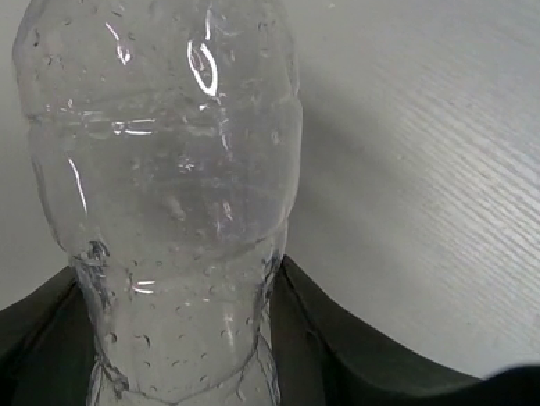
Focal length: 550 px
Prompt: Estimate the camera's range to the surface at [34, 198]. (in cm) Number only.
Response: 37.0

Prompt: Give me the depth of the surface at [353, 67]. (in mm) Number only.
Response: 309

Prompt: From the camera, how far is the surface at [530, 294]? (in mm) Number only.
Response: 260

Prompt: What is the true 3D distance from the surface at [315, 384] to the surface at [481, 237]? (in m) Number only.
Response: 0.212

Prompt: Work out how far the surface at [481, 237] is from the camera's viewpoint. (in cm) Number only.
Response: 27.2

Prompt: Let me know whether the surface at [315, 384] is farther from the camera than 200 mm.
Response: No

